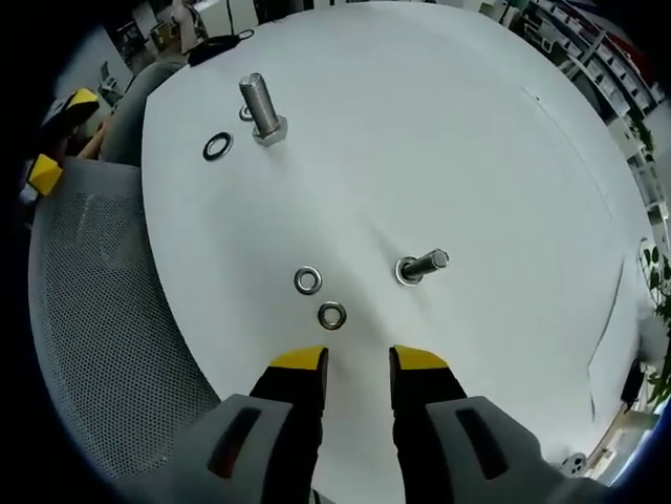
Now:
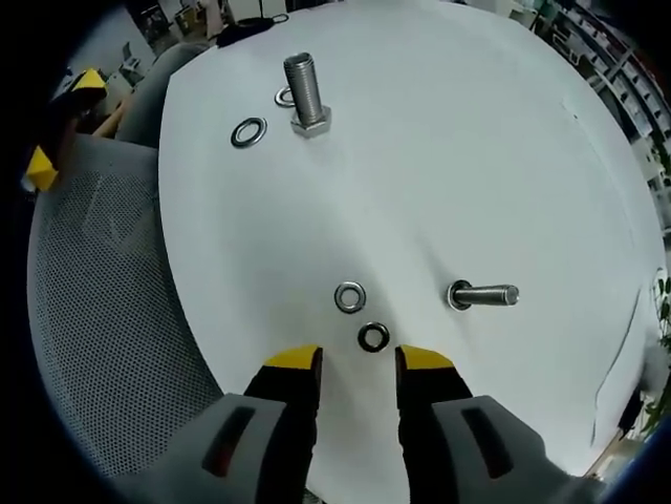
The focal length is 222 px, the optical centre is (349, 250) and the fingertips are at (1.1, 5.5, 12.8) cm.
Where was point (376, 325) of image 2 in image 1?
[333, 304]
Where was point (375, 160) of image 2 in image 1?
[326, 159]
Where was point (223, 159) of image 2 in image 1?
[197, 171]
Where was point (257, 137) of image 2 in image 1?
[225, 149]
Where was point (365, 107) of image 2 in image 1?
[318, 113]
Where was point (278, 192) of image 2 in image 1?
[244, 197]
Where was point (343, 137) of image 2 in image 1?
[300, 142]
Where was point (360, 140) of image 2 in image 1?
[312, 143]
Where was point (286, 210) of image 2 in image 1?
[252, 211]
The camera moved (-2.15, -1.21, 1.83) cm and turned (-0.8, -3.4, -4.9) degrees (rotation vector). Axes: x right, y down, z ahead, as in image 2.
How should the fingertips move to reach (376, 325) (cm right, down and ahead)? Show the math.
In image 1: (333, 304)
Lens distortion: small
Corrected for the turn = (333, 304) rotated by (0.8, 3.4, 4.9) degrees = (342, 300)
Parallax in x = 342 − 376 = -34 px
Pixels from centre = 342 − 349 = -7 px
Depth = (focal length × move right − pixels from centre × move ahead) ÷ parallax = (222 × (-2.15) − (-7) × 1.83) ÷ (-34) = (-477.3 − (-12.81)) ÷ (-34) = -464.49 ÷ (-34) = 13.7 cm
Right of the camera ≈ 1.7 cm
Down from the camera ≈ 4.8 cm
From the fingertips = (right, down, depth) − fingertips = (1.7, 4.8, 13.7) − (1.1, 5.5, 12.8) = (0.6, -0.7, 0.9) cm
Between the fingers? maybe
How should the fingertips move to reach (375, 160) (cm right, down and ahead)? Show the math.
In image 1: (326, 159)
Lens distortion: too large to triangulate
Estimated depth ≈ 15.2 cm
Right of the camera ≈ 1.9 cm
Down from the camera ≈ -6.6 cm
From the fingertips = (right, down, depth) − fingertips = (1.9, -6.6, 15.2) − (1.1, 5.5, 12.8) = (0.8, -12.1, 2.4) cm
Between the fingers? no
